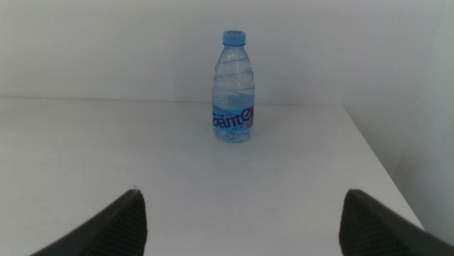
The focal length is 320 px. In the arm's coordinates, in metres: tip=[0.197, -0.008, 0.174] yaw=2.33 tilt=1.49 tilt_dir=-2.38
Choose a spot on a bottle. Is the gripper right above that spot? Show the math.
Bottle: at (234, 86)
Spot straight below the gripper: below the picture
Offset right in the picture: about 0.005 m
Offset up in the picture: about 0.363 m
Picture right, in the arm's axes = (cos(yaw), sin(yaw)) = (cos(2.33), sin(2.33)) = (-0.688, 0.725)
Picture up, in the arm's axes = (-sin(yaw), cos(yaw)) = (-0.725, -0.688)
Move = offset right * picture right + offset up * picture up = 0.005 * (-0.688, 0.725) + 0.363 * (-0.725, -0.688) = (-0.267, -0.246) m
Target = tip + move = (0.197, -0.008) + (-0.267, -0.246) = (-0.070, -0.254) m
Length of the move = sqrt((-0.267)^2 + (-0.246)^2) = 0.363 m
Lined up (within 0.02 m)? 0.363 >= 0.02, so no
